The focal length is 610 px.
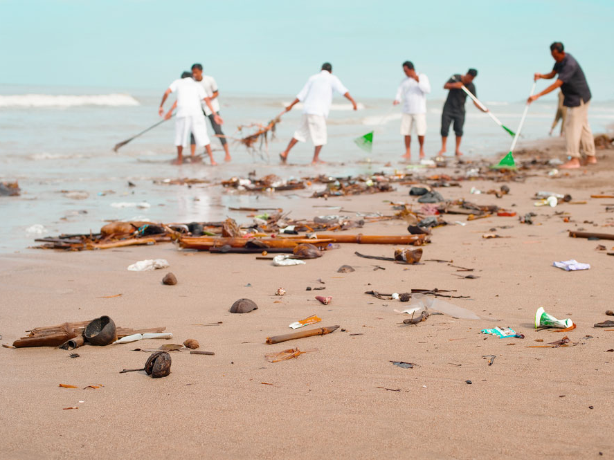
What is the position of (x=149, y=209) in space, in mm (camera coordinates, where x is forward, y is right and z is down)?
(7404, -1885, -249)

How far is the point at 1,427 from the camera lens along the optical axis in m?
1.95

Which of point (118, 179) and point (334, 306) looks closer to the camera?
point (334, 306)

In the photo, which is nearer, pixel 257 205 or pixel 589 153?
pixel 257 205

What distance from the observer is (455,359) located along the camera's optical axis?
2432mm

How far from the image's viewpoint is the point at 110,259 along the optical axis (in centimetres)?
472

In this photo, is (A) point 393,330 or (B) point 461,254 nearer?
(A) point 393,330

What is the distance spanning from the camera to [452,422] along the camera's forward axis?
6.20 ft

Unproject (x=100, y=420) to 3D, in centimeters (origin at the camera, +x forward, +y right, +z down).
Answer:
(199, -66, 61)

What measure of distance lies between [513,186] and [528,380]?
22.9 feet

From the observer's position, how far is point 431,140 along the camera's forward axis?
19.6 meters

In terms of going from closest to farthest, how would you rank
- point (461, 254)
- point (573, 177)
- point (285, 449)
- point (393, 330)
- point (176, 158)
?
point (285, 449)
point (393, 330)
point (461, 254)
point (573, 177)
point (176, 158)

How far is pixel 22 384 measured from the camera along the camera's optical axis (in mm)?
2335

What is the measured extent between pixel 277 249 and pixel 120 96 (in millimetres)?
38192

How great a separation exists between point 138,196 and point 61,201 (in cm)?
99

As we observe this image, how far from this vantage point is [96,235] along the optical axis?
5525 millimetres

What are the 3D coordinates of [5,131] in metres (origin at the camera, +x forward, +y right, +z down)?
(18.55, -9.01, -2.96)

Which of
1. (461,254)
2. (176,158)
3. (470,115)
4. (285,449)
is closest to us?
(285,449)

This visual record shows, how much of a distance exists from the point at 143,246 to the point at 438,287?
8.88 ft

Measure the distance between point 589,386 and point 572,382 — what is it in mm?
57

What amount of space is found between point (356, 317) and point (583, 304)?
3.93ft

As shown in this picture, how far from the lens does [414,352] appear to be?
2.53m

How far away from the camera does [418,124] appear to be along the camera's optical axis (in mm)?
13483
